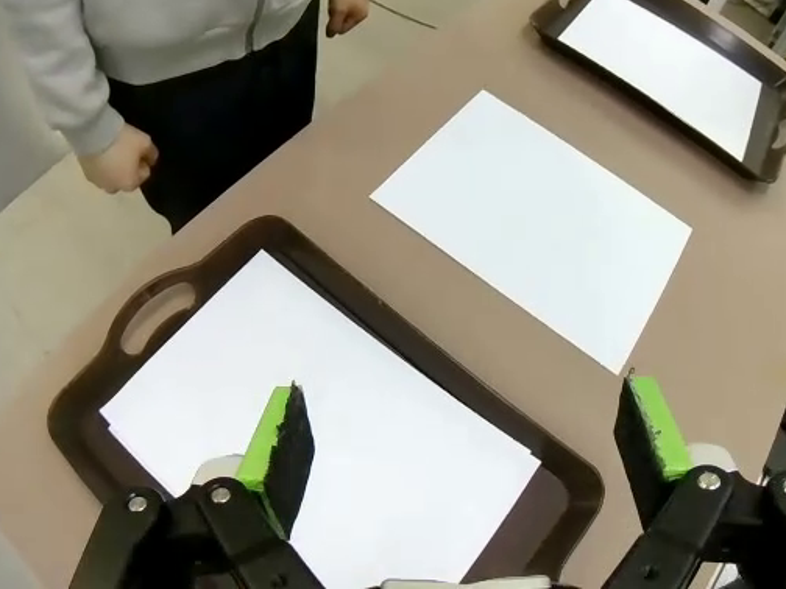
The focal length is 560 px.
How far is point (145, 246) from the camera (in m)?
1.371
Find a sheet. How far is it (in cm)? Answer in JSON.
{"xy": [560, 234], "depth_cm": 57.1}
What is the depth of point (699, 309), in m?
0.554
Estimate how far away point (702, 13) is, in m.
0.806
